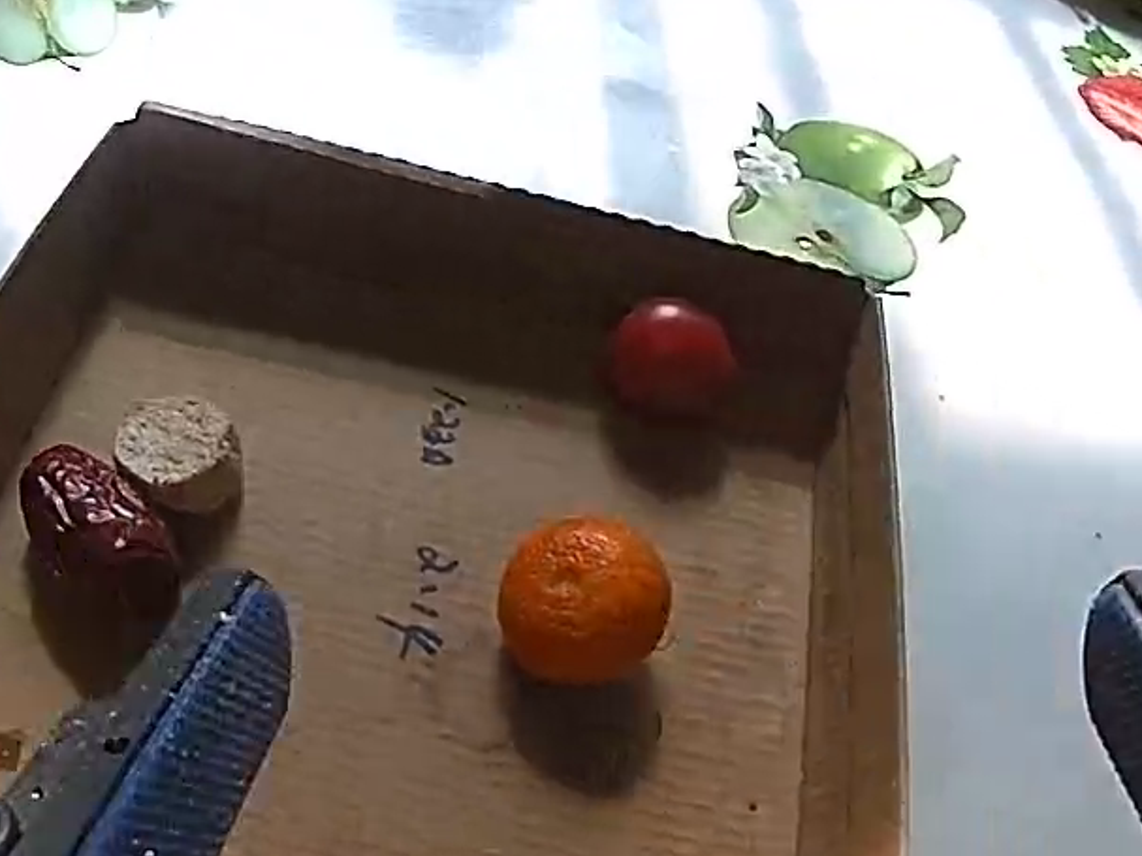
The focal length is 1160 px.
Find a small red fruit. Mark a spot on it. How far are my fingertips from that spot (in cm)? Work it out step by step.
Where the fingertips would meet: at (687, 566), depth ~ 13.1 cm
Small red fruit: at (668, 348), depth ~ 28.0 cm
Forward = object depth - fingertip depth = 28.0 - 13.1 = 14.9 cm
Right of the fingertips ~ -0.5 cm
Down from the fingertips ~ -1.4 cm
Distance = sqrt(forward**2 + right**2 + down**2) = sqrt(14.9**2 + (-0.5)**2 + (-1.4)**2) = 15.0 cm
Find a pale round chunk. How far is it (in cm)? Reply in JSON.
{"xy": [177, 452], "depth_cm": 23.3}
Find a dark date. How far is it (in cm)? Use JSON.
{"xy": [93, 537], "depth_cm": 21.0}
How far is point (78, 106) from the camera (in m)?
0.313
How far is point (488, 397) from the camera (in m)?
0.283
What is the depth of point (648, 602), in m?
0.229
